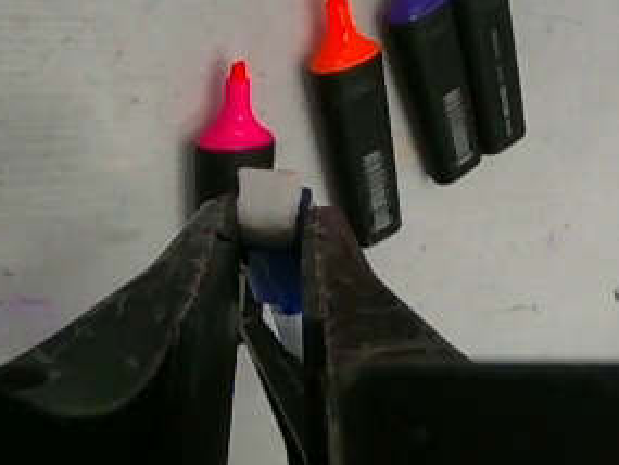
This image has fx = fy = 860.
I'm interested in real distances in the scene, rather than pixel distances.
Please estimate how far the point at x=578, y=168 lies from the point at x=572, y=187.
10 millimeters
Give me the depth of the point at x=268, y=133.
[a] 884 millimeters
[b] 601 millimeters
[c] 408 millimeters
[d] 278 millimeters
d
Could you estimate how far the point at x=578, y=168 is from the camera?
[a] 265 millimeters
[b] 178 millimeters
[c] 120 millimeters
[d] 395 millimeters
d
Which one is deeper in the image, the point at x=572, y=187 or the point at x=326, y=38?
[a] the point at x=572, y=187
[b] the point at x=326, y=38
a
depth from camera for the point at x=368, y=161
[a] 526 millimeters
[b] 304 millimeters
b
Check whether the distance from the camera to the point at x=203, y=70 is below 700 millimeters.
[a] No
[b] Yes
b
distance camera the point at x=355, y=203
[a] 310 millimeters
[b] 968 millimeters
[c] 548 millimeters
a
